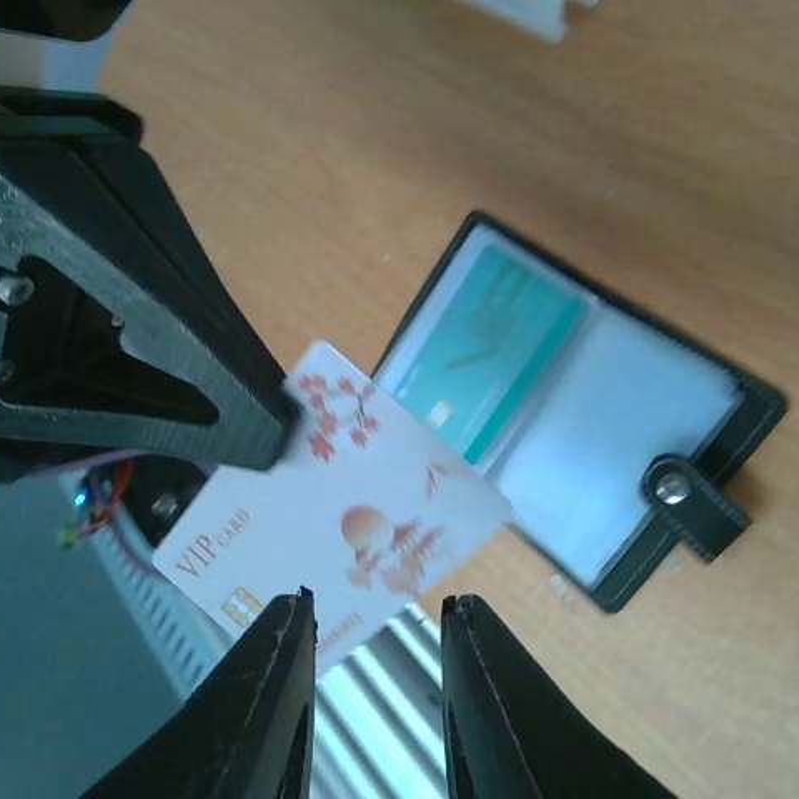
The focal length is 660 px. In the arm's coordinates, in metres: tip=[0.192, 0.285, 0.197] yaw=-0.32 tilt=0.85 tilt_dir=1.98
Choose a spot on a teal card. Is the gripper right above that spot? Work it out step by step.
Teal card: pixel (508, 317)
Spot straight below the gripper: (677, 543)
Error right in the picture ≈ -0.060 m
Error up in the picture ≈ 0.093 m
Picture right, in the arm's axes = (cos(yaw), sin(yaw)) = (cos(-0.32), sin(-0.32)) = (0.949, -0.315)
Picture up, in the arm's axes = (-sin(yaw), cos(yaw)) = (0.315, 0.949)
Move = error right × picture right + error up × picture up = -0.060 × (0.949, -0.315) + 0.093 × (0.315, 0.949) = (-0.028, 0.107) m
Goal = tip + move = (0.192, 0.285) + (-0.028, 0.107) = (0.164, 0.392) m
Length of the move = √((-0.028)² + 0.107²) = 0.111 m
Lined up (within 0.02 m)? 0.111 ≥ 0.02, so no
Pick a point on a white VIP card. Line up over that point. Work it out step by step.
White VIP card: pixel (368, 508)
Spot straight below the gripper: (677, 543)
Error right in the picture ≈ -0.029 m
Error up in the picture ≈ 0.016 m
Picture right, in the arm's axes = (cos(yaw), sin(yaw)) = (cos(-0.32), sin(-0.32)) = (0.949, -0.315)
Picture up, in the arm's axes = (-sin(yaw), cos(yaw)) = (0.315, 0.949)
Move = error right × picture right + error up × picture up = -0.029 × (0.949, -0.315) + 0.016 × (0.315, 0.949) = (-0.022, 0.024) m
Goal = tip + move = (0.192, 0.285) + (-0.022, 0.024) = (0.170, 0.309) m
Length of the move = √((-0.022)² + 0.024²) = 0.033 m
Already lined up (within 0.02 m)? 0.033 ≥ 0.02, so no
